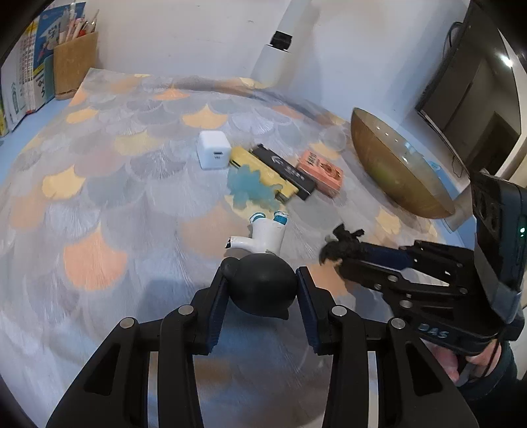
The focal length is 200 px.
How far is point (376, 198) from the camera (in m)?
0.272
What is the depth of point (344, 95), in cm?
39.0
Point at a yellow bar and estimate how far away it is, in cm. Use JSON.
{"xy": [263, 170], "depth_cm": 19.3}
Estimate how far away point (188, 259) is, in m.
0.128
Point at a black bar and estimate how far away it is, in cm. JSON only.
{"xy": [283, 171], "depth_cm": 20.3}
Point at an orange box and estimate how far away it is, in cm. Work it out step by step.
Position in the image: (321, 171)
Edges: (298, 159), (341, 186)
Apparent span = √((341 − 298)² + (186 − 159)²) = 51 px
Physical span ≈ 5.7 cm
Distance = focal length × physical span / apparent span = 200 × 5.7 / 51 = 22.4 cm
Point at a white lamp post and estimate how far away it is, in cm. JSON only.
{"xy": [280, 49], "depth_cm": 24.2}
